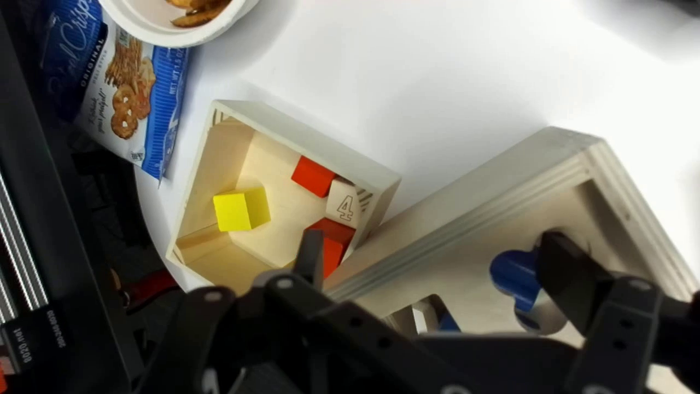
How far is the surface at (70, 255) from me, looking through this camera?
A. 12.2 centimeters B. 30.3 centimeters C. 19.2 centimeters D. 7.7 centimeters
B.
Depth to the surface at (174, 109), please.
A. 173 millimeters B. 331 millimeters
B.
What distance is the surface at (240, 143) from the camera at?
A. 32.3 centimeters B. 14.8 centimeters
A.
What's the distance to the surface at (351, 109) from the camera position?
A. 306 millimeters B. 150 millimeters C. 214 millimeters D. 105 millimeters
A.
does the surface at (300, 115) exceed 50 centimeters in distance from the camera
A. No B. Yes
A.
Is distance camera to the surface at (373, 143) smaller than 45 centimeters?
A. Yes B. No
A.
